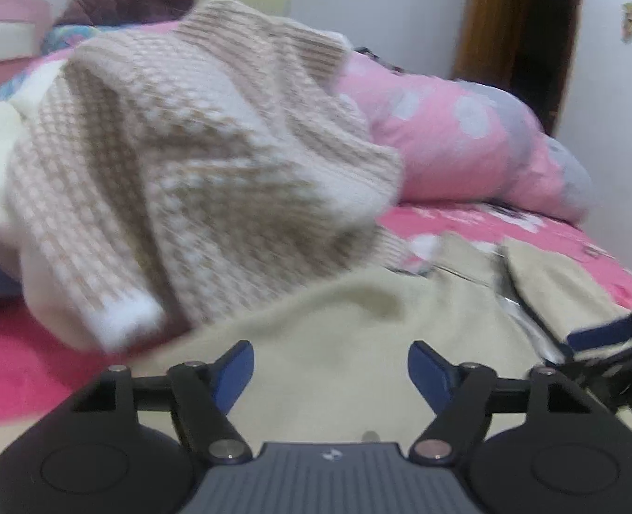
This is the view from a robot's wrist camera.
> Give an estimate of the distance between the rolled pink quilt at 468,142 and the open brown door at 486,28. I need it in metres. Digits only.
1.911
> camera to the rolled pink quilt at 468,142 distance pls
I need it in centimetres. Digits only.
54.9
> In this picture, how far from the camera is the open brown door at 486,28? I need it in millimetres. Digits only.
1690
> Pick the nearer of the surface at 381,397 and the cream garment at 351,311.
surface at 381,397
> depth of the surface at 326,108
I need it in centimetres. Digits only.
39.6
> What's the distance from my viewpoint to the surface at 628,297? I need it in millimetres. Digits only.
457
